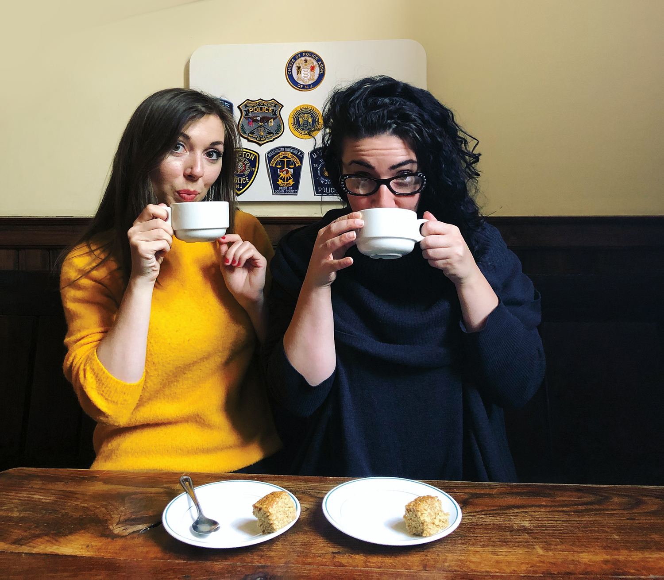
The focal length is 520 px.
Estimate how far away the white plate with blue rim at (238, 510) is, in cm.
71.1
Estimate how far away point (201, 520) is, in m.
0.681
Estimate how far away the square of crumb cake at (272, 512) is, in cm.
66.6
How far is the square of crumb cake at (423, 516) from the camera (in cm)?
65.2
